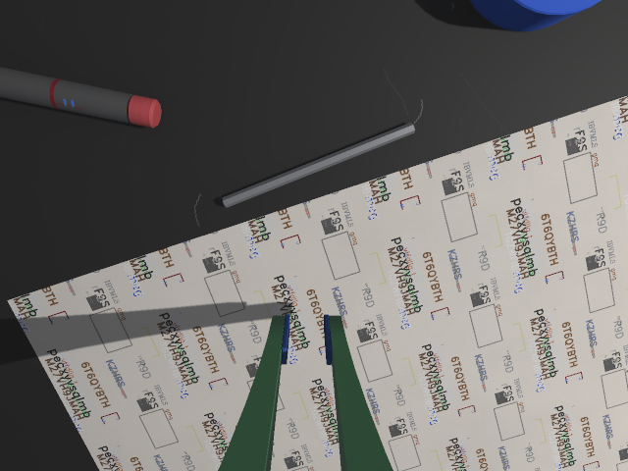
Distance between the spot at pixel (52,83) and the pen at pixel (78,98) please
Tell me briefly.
Around 1.0 cm, point to point.

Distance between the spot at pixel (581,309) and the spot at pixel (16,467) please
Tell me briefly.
Around 27.2 cm, point to point.

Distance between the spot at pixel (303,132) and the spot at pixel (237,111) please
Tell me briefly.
Around 2.7 cm, point to point.

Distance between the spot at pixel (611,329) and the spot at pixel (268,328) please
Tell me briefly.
Around 15.7 cm, point to point.

